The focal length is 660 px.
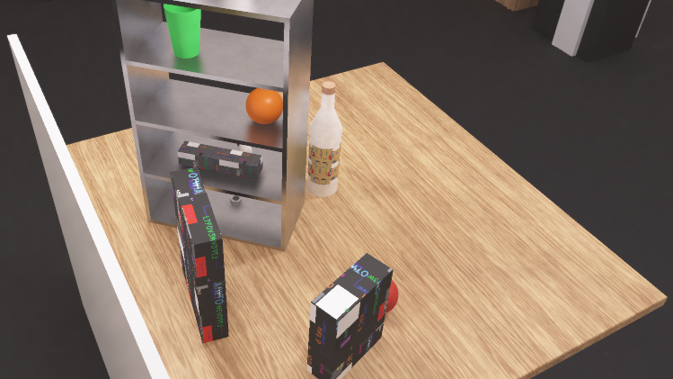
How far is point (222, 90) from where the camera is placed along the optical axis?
144.4 centimetres

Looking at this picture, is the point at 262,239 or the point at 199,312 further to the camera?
the point at 262,239

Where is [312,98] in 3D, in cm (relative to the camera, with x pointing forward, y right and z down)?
(196.8, -7.3, -27.2)

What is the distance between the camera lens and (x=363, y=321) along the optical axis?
1.202 meters

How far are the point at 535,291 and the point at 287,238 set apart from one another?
1.812 ft

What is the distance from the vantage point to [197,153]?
1436 mm

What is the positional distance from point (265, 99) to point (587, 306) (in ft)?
2.648

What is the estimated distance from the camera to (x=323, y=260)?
4.844 ft

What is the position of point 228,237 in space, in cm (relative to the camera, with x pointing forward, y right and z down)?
(150.1, -24.6, 10.9)

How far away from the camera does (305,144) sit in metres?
1.483

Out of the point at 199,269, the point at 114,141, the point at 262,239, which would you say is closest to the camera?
the point at 199,269

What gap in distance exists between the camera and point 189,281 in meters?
1.314

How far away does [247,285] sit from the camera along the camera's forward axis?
1.407 meters

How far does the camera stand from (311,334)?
1183 millimetres

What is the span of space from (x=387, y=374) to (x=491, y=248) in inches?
17.14

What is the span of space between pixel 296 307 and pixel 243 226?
0.258 metres

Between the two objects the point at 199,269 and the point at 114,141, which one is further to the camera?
the point at 114,141

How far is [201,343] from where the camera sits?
4.230 feet

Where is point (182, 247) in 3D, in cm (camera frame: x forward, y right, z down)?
(130.3, -30.5, 11.4)

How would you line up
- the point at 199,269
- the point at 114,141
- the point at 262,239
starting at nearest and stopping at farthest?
the point at 199,269
the point at 262,239
the point at 114,141

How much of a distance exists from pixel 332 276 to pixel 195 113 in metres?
0.457

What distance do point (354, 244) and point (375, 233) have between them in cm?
6.3
